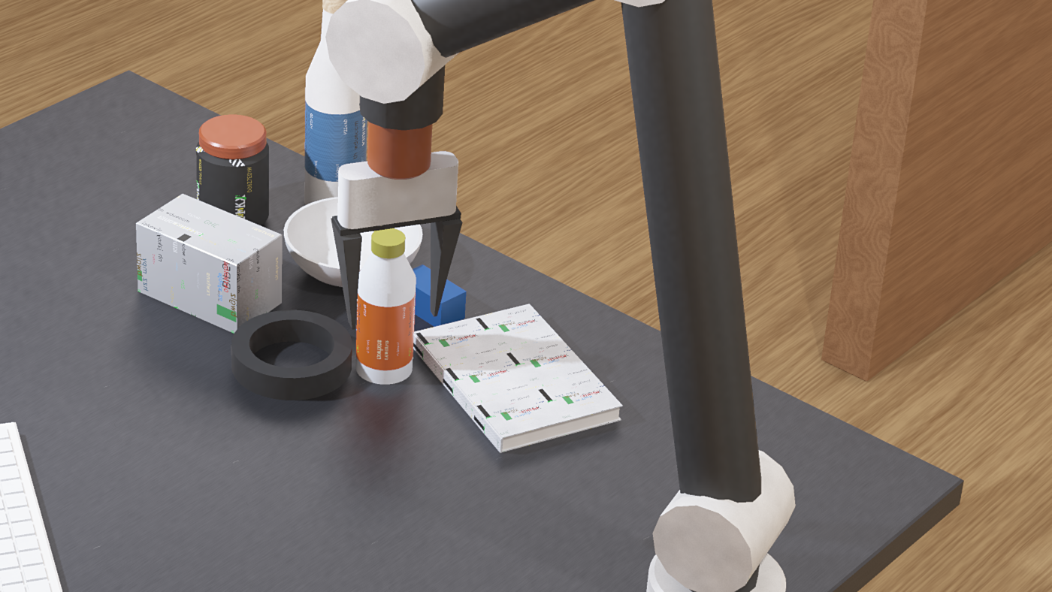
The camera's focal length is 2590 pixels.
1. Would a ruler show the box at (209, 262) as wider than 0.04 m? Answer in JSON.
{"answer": true}
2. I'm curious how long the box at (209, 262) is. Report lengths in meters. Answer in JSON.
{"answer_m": 0.14}
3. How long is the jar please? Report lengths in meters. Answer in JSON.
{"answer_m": 0.09}
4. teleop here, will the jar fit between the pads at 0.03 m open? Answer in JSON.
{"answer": false}
